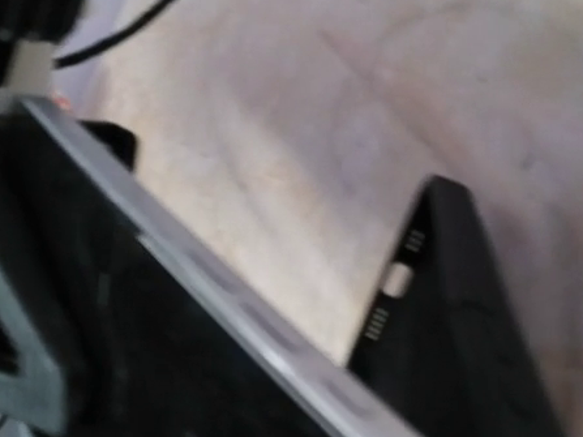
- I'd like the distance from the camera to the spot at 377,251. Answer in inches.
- 8.8 inches
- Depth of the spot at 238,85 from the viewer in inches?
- 14.0 inches
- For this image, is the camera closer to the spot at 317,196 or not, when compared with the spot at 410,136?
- no
